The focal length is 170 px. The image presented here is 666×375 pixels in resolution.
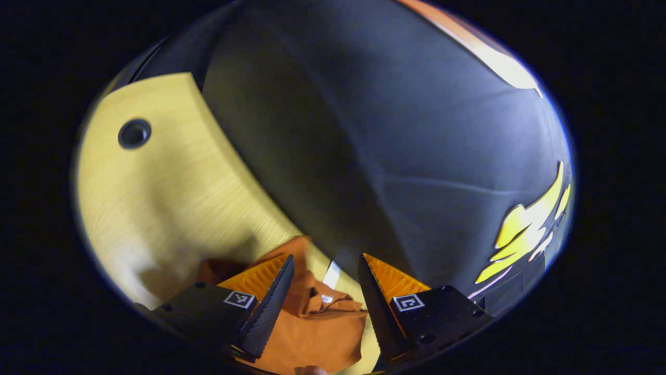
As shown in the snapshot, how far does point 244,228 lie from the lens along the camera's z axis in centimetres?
19.7

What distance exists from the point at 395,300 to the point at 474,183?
0.396 ft

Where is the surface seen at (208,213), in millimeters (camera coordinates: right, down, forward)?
(-148, 31, 160)

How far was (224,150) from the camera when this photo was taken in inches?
8.18

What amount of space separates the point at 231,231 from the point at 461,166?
0.26m

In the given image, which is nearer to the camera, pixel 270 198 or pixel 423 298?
pixel 423 298

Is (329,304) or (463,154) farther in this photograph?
(329,304)

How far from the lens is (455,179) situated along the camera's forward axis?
11.1 centimetres

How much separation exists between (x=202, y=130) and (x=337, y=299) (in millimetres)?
408

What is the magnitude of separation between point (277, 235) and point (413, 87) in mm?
264

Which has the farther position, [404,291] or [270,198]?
[270,198]

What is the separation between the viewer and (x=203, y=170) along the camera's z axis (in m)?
0.17

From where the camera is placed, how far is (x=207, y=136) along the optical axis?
184 millimetres

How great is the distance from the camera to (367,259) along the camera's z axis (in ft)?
0.41

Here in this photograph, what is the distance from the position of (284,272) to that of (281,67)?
195 millimetres

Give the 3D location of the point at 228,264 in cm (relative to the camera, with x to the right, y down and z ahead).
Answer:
(-12.1, 9.7, 14.9)

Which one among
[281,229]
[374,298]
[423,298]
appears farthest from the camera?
[281,229]

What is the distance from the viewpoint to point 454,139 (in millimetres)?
93

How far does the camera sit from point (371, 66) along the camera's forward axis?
0.275 feet

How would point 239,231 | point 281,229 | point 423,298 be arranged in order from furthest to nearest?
point 281,229 → point 239,231 → point 423,298

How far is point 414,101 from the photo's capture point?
0.293ft

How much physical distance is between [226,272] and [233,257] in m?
0.03

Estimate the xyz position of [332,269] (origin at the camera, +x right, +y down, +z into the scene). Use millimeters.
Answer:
(2, 191, 320)
